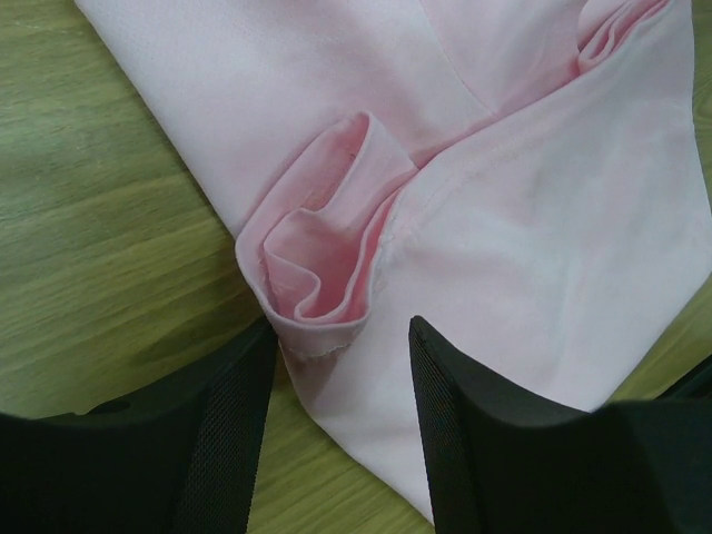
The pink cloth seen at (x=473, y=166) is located 8.7 centimetres from the end effector's fingertips.
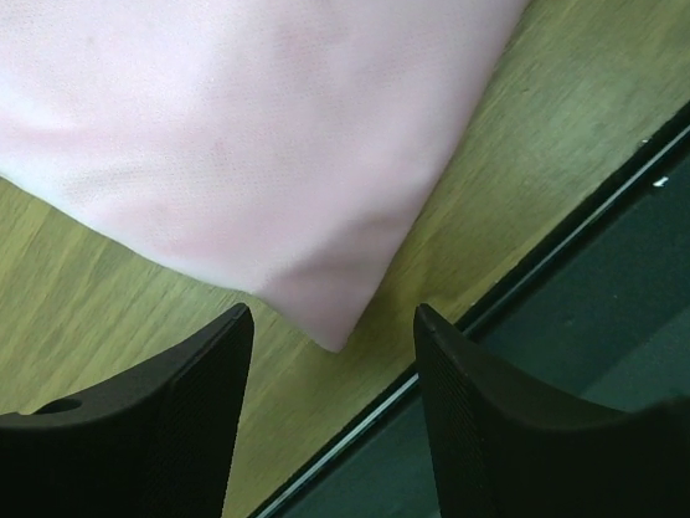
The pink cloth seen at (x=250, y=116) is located 7.3 centimetres from the end effector's fingertips.
